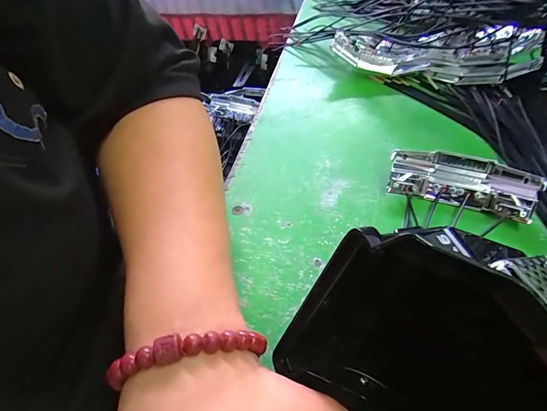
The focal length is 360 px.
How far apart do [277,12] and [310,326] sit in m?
0.819

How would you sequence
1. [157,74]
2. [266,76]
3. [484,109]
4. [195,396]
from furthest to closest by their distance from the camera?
[266,76], [484,109], [157,74], [195,396]

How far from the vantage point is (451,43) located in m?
0.341

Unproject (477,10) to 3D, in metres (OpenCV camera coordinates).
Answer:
(0.184, -0.176, 0.328)

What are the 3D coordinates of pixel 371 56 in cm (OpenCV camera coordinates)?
(10.2, -15.5, 37.9)

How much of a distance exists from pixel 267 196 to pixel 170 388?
183mm

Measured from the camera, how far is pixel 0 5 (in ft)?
0.480

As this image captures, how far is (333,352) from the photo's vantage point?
18.6 cm

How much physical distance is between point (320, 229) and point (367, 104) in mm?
160

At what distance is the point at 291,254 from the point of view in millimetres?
260

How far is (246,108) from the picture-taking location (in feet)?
2.045

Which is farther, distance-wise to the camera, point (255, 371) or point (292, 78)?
point (292, 78)

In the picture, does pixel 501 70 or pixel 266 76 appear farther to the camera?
pixel 266 76

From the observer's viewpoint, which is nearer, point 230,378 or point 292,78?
point 230,378

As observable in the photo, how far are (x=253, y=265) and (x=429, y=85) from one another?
256 mm

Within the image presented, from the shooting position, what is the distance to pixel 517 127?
11.88 inches

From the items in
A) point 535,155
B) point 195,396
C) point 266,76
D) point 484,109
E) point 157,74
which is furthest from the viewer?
point 266,76

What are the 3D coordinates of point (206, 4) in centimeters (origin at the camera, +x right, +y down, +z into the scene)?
(-15.8, -47.7, 86.5)

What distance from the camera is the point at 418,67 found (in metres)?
0.367

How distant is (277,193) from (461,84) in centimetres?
21.8

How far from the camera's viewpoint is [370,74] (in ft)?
1.243

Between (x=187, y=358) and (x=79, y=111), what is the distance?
14.8 centimetres

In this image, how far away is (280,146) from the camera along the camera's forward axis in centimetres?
33.6
